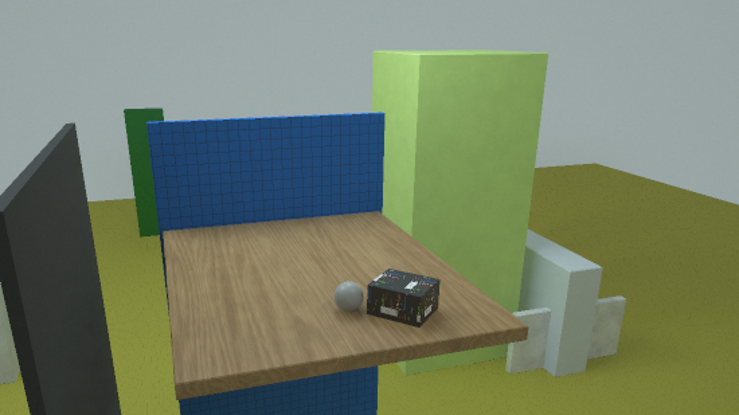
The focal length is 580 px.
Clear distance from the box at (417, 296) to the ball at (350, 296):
1.1 cm
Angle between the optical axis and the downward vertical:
74°
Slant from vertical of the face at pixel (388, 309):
0°
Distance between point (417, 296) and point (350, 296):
12.9 cm
